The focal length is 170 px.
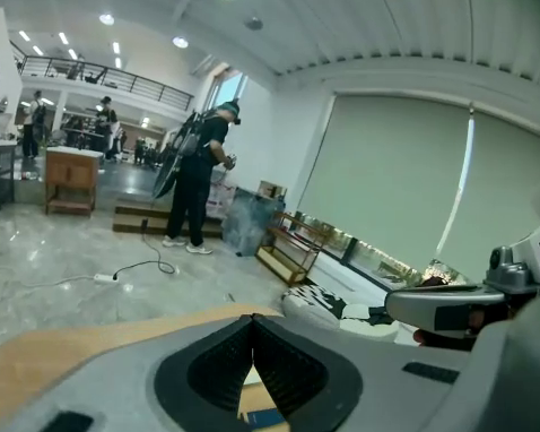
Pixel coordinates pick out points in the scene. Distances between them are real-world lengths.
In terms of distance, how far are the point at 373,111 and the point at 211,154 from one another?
6.310ft

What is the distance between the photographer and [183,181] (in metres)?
1.499

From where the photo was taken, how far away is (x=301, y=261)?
2.041m

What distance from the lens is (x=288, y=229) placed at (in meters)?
2.403

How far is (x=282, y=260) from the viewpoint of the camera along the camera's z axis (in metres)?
2.083

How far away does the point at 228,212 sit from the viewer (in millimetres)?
2274

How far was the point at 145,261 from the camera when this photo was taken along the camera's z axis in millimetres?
1221

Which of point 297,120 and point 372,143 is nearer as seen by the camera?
point 372,143

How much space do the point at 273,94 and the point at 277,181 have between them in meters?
1.637

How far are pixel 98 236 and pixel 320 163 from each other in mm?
2721

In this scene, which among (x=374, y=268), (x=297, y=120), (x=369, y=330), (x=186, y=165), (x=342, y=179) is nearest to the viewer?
(x=369, y=330)

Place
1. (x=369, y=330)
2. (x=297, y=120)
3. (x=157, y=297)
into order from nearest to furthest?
(x=369, y=330), (x=157, y=297), (x=297, y=120)

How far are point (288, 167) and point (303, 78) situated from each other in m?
1.447

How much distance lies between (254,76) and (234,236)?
2.555 meters

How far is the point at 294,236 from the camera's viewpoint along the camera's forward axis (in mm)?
2186

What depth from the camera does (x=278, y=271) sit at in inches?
74.09

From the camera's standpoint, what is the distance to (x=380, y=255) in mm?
1725

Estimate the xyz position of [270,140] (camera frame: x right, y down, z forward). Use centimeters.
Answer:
(2.5, -119.8, 263.6)

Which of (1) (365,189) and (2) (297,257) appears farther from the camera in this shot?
(2) (297,257)

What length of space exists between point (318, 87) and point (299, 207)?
68.11 inches

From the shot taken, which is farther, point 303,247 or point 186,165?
point 303,247

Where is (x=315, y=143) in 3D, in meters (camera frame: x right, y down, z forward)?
(0.619, -0.972, 2.207)

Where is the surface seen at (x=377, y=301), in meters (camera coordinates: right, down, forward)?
(1.026, 0.767, 1.369)
